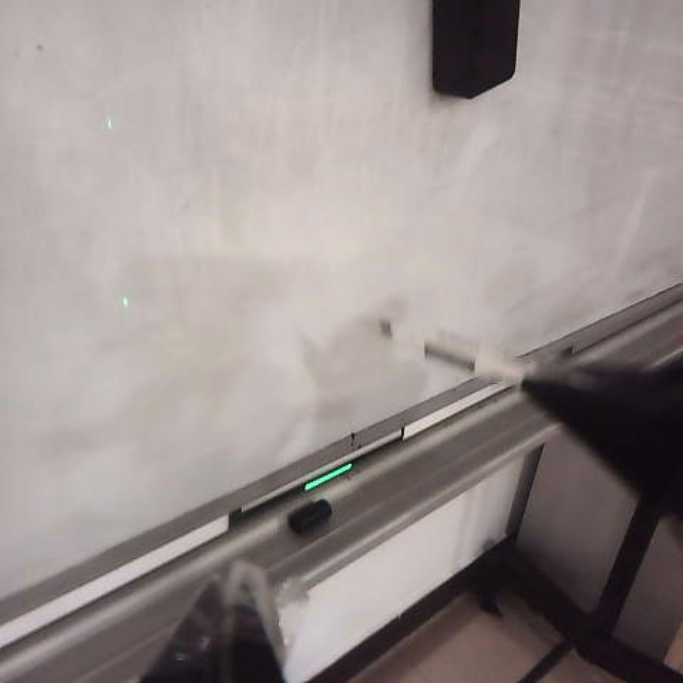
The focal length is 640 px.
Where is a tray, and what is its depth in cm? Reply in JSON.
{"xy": [446, 458], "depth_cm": 57.0}
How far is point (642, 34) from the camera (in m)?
0.545
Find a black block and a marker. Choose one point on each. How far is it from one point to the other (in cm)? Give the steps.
Black block: at (475, 43), depth ≈ 38.1 cm
Marker: at (460, 353), depth ≈ 35.0 cm
Gap in the image plane ≈ 18.3 cm
Depth gap = 38.1 - 35.0 = 3.1 cm
Distance = √(gap in the image plane² + depth gap²) = √(18.3² + 3.1²) = 18.6 cm
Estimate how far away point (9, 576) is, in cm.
36.9
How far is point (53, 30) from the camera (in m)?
0.258
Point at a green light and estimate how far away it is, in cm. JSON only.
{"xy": [329, 477], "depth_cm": 52.4}
